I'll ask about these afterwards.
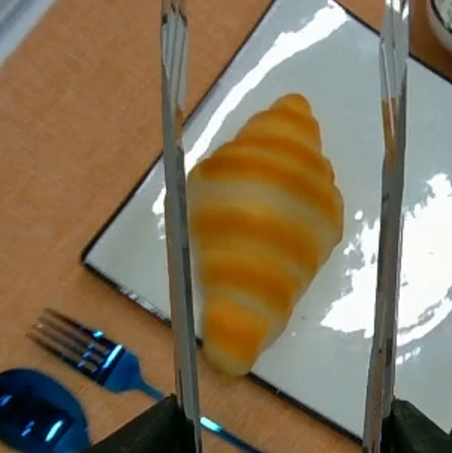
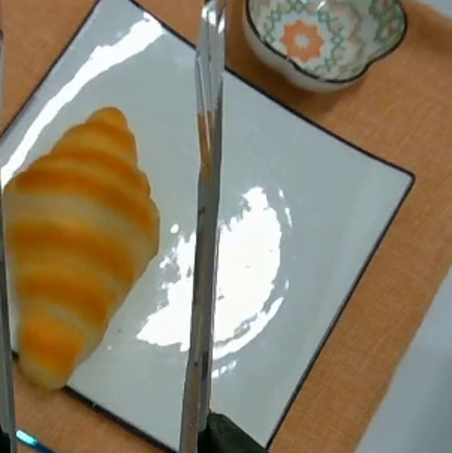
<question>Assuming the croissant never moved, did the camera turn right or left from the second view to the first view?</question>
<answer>Left.</answer>
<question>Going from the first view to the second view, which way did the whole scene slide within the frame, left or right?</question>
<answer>Left.</answer>
